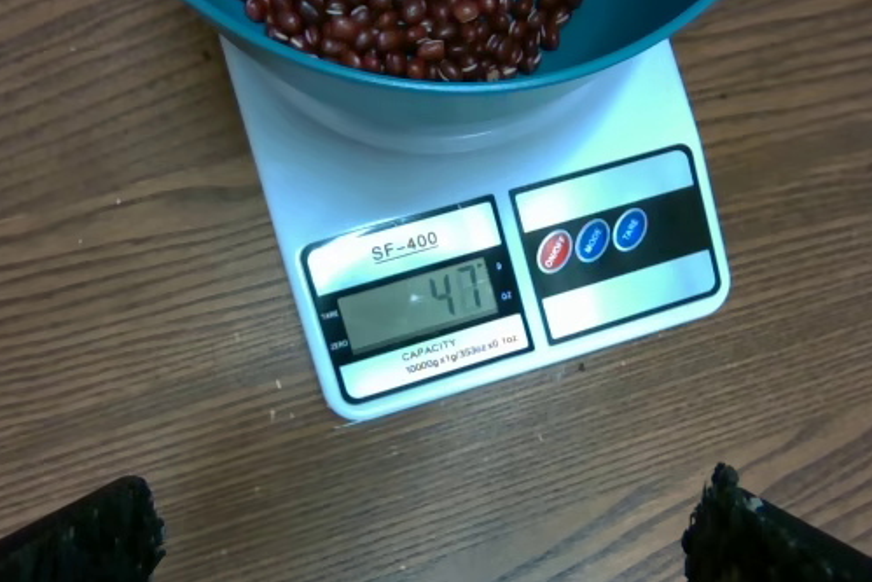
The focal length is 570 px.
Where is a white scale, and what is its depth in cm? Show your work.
Position in the image: (502, 256)
Edges: (278, 236), (693, 118)
Apparent size = sqrt((693 - 278)^2 + (236 - 118)^2) = 431 px
Actual size: about 15.2 cm
Distance from the camera = focal length * actual size / apparent size = 570 * 15.2 / 431 = 20.1 cm
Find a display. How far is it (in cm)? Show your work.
Position in the image: (437, 299)
Edges: (346, 326), (490, 284)
Apparent size = sqrt((490 - 346)^2 + (326 - 284)^2) = 150 px
Actual size: about 5.1 cm
Distance from the camera = focal length * actual size / apparent size = 570 * 5.1 / 150 = 19.4 cm
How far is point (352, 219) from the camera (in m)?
0.190
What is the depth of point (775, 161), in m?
0.227
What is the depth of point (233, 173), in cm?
20.7
